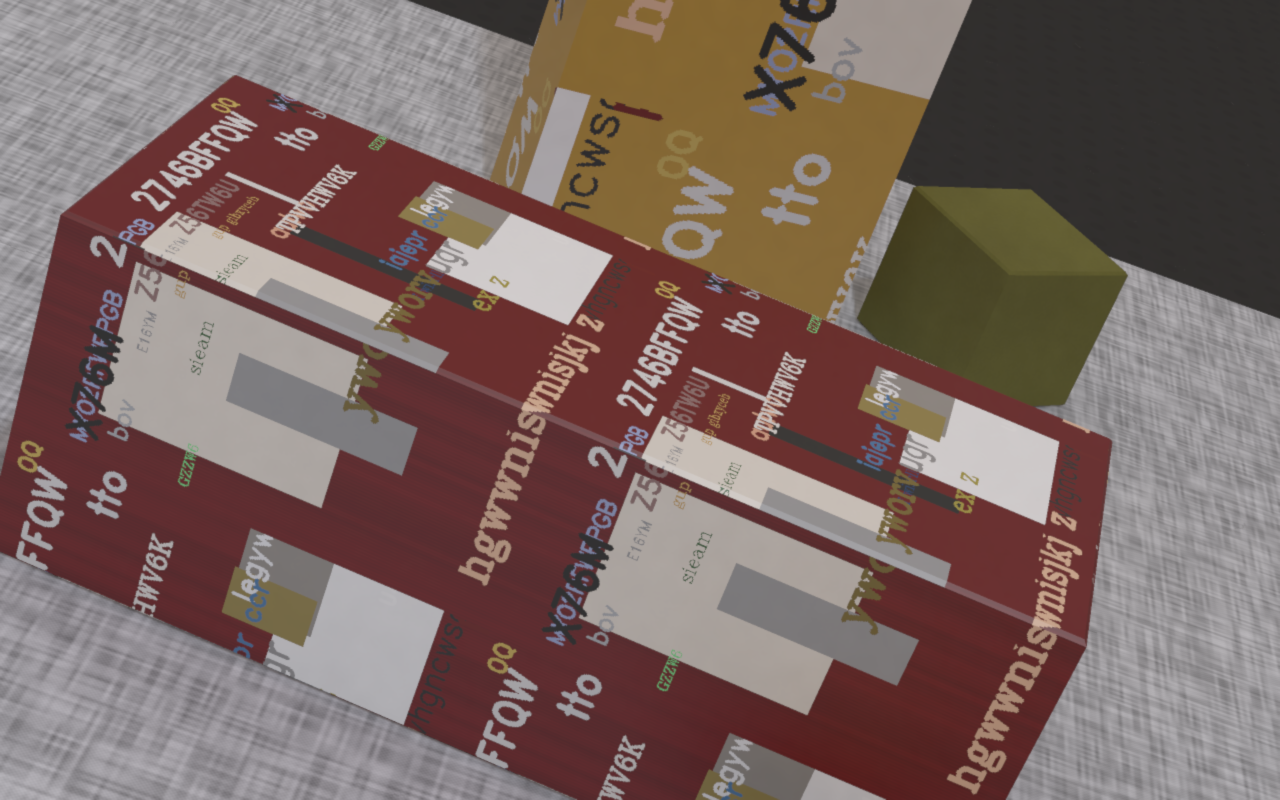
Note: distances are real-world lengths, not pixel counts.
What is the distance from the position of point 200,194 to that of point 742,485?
0.111 meters

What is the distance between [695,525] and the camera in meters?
0.398

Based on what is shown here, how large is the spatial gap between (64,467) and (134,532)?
17 millimetres

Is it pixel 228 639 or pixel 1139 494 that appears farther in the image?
pixel 1139 494

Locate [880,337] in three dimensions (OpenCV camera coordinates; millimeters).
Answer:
(64, -17, 626)

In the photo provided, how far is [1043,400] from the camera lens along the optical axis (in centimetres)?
62.5

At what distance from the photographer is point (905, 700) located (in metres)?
0.403

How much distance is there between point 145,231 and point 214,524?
0.054 m

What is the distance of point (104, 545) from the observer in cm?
42.9

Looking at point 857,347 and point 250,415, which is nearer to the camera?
point 250,415

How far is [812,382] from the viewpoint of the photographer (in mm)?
436

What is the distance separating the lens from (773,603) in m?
0.401

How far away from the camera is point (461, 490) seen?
0.406 meters

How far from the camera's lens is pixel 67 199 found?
552mm

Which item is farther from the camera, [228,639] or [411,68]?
[411,68]

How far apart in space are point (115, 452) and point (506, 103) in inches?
11.12

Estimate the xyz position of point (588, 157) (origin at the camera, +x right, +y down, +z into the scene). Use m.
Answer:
(-0.013, -0.059, 0.578)

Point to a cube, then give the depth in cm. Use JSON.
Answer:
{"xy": [993, 291], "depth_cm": 59.1}
